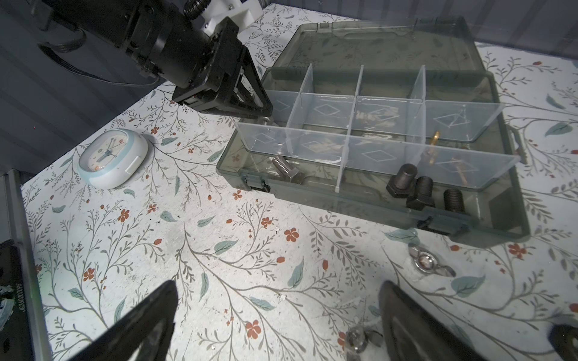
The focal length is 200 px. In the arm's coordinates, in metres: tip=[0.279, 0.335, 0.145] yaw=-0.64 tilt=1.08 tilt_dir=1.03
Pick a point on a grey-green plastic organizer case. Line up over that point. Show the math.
Grey-green plastic organizer case: pixel (392, 87)
Going straight down, the gripper lands at: (304, 312)
Offset right in the image ≈ 0.143 m
Offset up in the image ≈ 0.247 m
Image right, in the arm's axes = (cos(yaw), sin(yaw)) = (cos(-0.64), sin(-0.64)) = (0.802, -0.597)
Image up, in the arm's axes = (-sin(yaw), cos(yaw)) = (0.597, 0.802)
Move = offset right × image right + offset up × image up = 0.143 × (0.802, -0.597) + 0.247 × (0.597, 0.802) = (0.262, 0.113) m
New position = tip + move = (0.279, 0.335) + (0.262, 0.113) = (0.541, 0.448) m
Length of the move = √(0.262² + 0.113²) = 0.285 m
Lined up already (within 0.02 m)? 0.285 ≥ 0.02, so no
